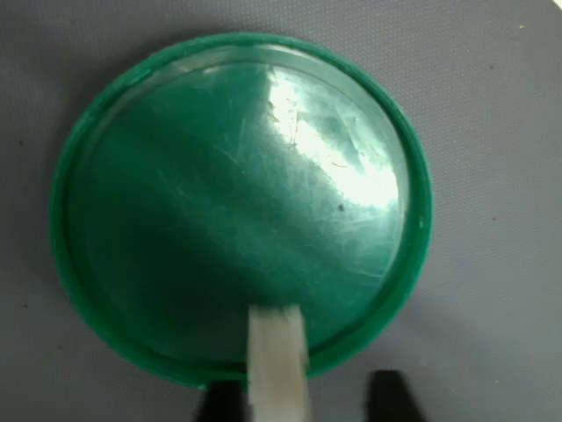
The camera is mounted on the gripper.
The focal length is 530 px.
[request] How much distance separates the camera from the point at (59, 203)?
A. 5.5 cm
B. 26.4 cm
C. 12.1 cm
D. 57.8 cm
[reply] C. 12.1 cm
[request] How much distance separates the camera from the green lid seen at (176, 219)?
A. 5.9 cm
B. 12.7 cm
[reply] B. 12.7 cm
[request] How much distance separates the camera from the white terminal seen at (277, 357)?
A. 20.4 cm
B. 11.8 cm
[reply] B. 11.8 cm
